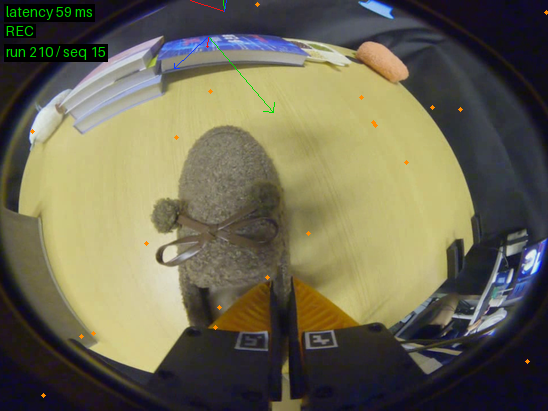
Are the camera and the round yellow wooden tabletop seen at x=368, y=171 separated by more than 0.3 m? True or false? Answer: False
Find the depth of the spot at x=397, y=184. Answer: 0.215 m.
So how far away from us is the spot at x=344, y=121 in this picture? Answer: Around 0.236 m.
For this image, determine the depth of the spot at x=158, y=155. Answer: 0.179 m, roughly.
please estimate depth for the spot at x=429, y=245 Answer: The depth is 0.195 m.
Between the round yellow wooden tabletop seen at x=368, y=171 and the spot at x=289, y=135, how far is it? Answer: Estimated: 0.110 m.
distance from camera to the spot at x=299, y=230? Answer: That's 0.176 m.
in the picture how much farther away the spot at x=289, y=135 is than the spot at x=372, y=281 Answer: 0.040 m, approximately.
